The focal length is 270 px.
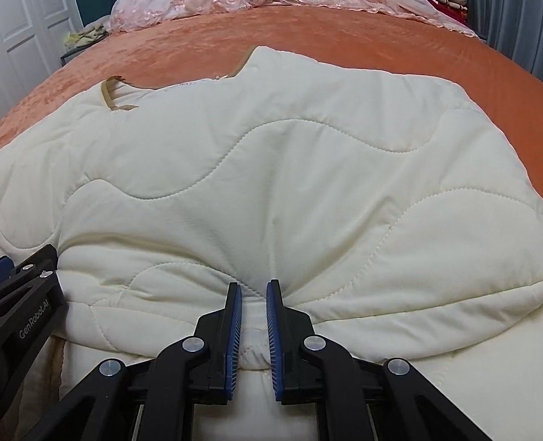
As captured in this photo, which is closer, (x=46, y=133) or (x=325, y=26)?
(x=46, y=133)

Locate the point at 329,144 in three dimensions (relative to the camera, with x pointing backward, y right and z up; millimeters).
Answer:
(-128, 29, 38)

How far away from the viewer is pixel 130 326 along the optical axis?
0.310ft

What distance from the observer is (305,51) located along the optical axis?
14.10 inches

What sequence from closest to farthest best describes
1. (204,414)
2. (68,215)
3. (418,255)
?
(204,414)
(418,255)
(68,215)

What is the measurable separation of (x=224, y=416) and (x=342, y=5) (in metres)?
1.229

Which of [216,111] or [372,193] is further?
[216,111]

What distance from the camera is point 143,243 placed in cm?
12.1

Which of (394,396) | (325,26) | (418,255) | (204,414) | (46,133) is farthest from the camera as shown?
(325,26)

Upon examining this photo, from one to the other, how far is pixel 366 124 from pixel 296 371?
12.0cm

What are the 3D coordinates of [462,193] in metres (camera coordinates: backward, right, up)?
(-0.105, 0.090, 0.013)

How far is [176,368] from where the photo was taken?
0.208 ft

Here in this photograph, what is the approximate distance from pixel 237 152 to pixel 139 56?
52.4cm

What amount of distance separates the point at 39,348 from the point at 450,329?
0.170 meters

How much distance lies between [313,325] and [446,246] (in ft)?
0.213

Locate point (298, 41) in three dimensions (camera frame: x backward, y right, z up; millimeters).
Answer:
(-400, 51, 312)

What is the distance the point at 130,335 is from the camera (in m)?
0.092

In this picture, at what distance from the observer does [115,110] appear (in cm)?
21.7

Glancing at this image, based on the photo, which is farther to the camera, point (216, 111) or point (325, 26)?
point (325, 26)

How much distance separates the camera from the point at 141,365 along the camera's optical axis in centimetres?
6.8

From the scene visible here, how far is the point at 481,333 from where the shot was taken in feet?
0.251

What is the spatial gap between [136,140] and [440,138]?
0.172 m

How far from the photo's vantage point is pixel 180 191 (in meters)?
0.126
